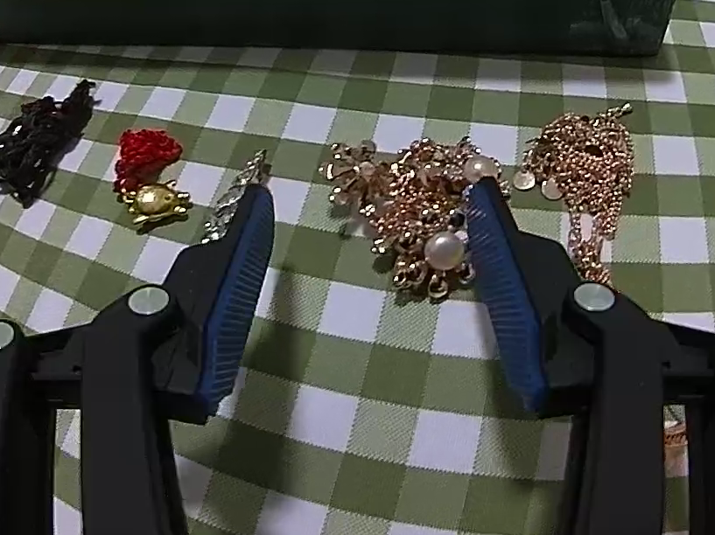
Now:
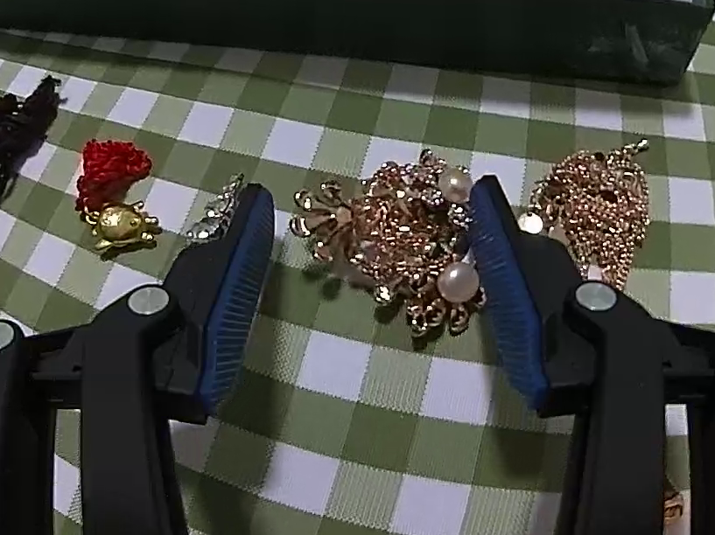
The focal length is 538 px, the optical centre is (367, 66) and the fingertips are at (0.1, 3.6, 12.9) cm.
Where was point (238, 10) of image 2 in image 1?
[255, 14]
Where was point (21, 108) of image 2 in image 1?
[59, 108]
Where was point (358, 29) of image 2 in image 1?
[364, 23]
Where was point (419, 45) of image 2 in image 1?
[419, 33]
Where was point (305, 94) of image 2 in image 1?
[319, 82]
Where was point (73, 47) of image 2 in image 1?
[105, 56]
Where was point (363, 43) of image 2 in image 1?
[369, 35]
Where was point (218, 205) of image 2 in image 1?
[238, 187]
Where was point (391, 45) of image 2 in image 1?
[394, 36]
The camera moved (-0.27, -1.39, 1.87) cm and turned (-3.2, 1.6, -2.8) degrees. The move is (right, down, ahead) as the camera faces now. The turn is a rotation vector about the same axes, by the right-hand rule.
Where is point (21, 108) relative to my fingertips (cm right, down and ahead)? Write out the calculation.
In image 1: (59, 108)
Lens distortion: too large to triangulate
Estimated depth ≈ 15.3 cm
Right of the camera ≈ -11.6 cm
Down from the camera ≈ 1.4 cm
From the fingertips = (right, down, depth) - fingertips = (-11.6, 1.4, 15.3) - (0.1, 3.6, 12.9) = (-11.7, -2.2, 2.4) cm
Between the fingers? no
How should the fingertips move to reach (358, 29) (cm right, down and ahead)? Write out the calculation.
In image 1: (364, 23)
Lens distortion: small
With the camera's turn undone = (364, 23) rotated by (3.2, -1.6, 2.8) degrees = (352, -8)
Shift in y = -8 - 29 = -37 px
Pixels from centre = -8 - 66 = -74 px
Depth = (focal length × move down - pixels from centre × move ahead) / shift = (538 × (-1.39) - (-74) × 1.87) / (-37) = (-747.82 - (-138.38)) / (-37) = -609.44 / (-37) = 16.5 cm
Right of the camera = (x - centre x) × depth / focal length = (358 - 367) × 16.5 / 538 = -0.3 cm
Down from the camera = (y - centre y) × depth / focal length = (29 - 66) × 16.5 / 538 = -1.1 cm
From the fingertips = (right, down, depth) - fingertips = (-0.3, -1.1, 16.5) - (0.1, 3.6, 12.9) = (-0.4, -4.7, 3.6) cm
Between the fingers? no
